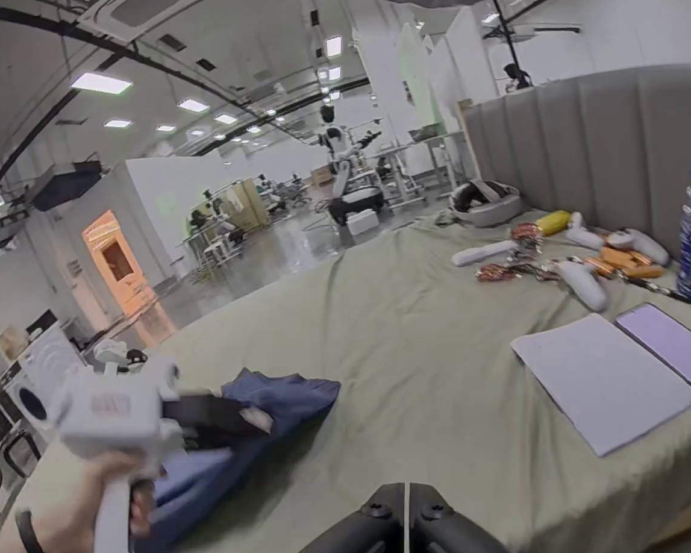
the point at (600, 541) depth from viewpoint ... 19 centimeters
foreground pick, the point at (255, 162) vs the point at (438, 348) ... the point at (438, 348)
more remote of the point at (387, 274) and the point at (304, 54) ... the point at (304, 54)
the point at (387, 274) / the point at (255, 162) distance ... 773 centimeters
estimated depth of the point at (467, 412) ... 37 centimeters
Distance (the point at (438, 348), the point at (467, 412)) ... 15 centimeters
the point at (304, 54)–the point at (687, 265) distance ... 877 centimeters
